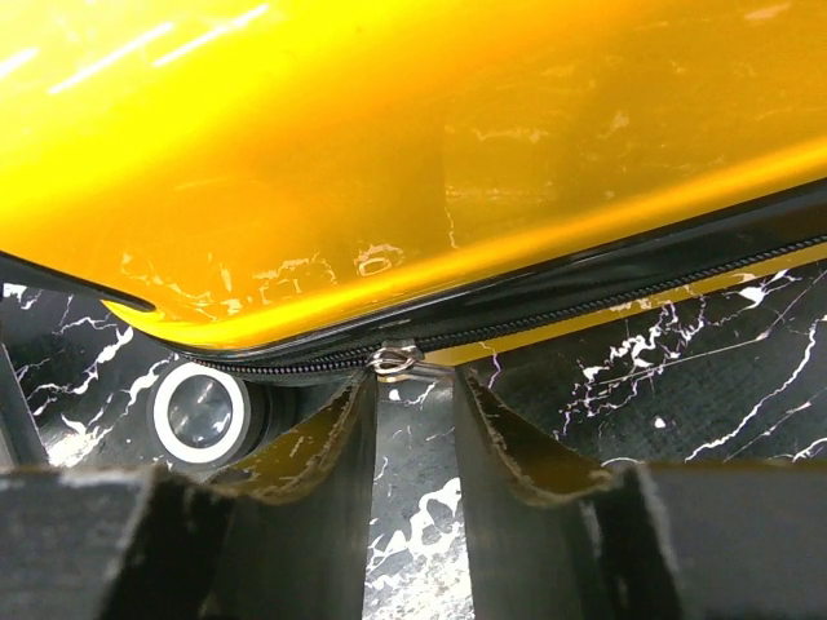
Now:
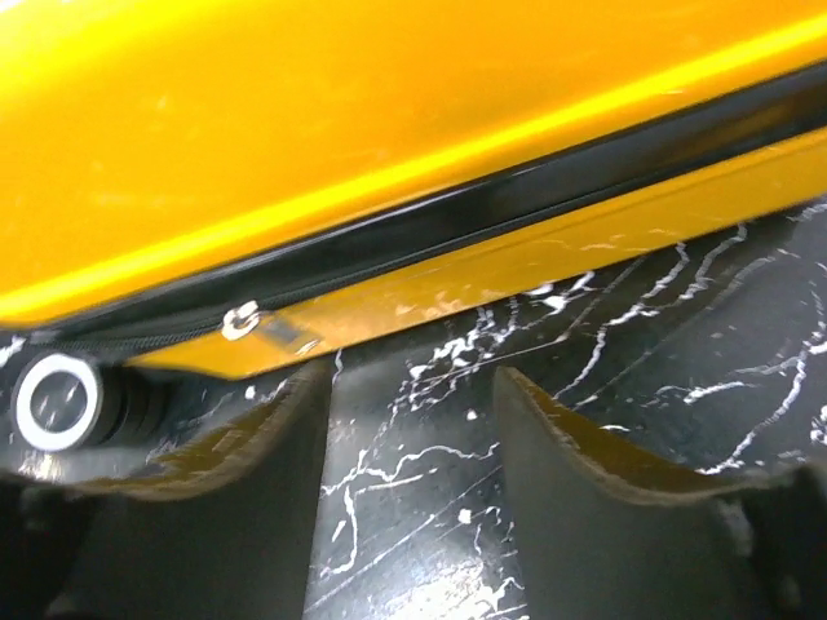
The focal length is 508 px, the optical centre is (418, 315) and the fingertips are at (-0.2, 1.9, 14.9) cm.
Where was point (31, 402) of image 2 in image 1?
[169, 418]
